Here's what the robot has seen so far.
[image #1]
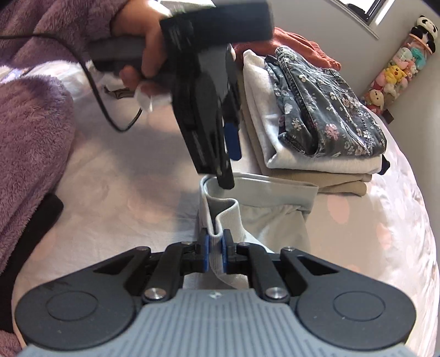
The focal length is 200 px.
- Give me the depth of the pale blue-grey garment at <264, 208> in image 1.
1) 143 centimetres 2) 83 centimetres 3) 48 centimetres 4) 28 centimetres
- 4
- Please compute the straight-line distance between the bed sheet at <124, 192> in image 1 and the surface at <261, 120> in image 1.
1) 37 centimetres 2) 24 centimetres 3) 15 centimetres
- 2
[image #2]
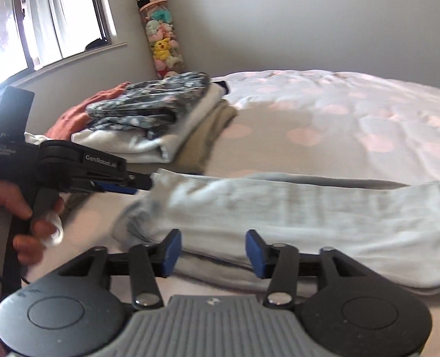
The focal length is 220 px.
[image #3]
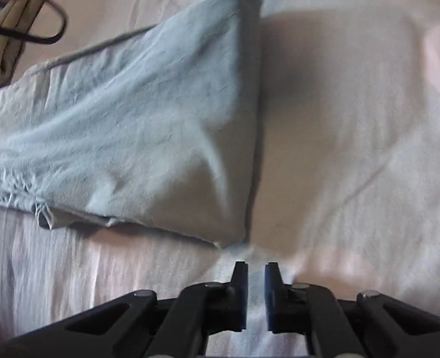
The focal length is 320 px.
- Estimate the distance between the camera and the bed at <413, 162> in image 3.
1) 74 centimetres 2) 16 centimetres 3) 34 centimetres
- 2
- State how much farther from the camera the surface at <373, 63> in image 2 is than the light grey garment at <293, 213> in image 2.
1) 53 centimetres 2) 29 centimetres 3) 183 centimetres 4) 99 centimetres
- 4
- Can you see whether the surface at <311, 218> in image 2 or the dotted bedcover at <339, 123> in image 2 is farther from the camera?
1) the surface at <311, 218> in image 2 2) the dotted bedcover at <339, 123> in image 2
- 2
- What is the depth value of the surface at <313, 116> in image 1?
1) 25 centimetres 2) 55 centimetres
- 1
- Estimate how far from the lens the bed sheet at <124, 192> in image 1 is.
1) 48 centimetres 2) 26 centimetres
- 2
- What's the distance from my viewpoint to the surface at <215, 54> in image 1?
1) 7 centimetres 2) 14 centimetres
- 2
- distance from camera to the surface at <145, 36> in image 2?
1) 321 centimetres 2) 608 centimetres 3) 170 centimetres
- 3
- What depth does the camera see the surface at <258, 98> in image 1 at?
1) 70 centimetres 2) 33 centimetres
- 2
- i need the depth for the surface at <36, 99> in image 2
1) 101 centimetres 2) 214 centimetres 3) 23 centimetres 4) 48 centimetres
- 1
